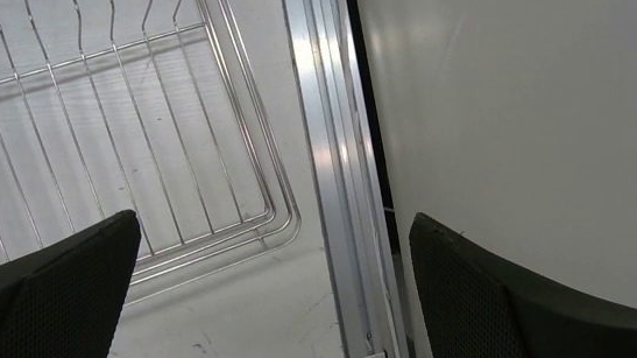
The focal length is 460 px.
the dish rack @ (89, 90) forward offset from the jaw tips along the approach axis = 25.5 centimeters
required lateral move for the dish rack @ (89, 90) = Left
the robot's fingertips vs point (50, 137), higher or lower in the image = Lower
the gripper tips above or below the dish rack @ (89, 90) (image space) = Below
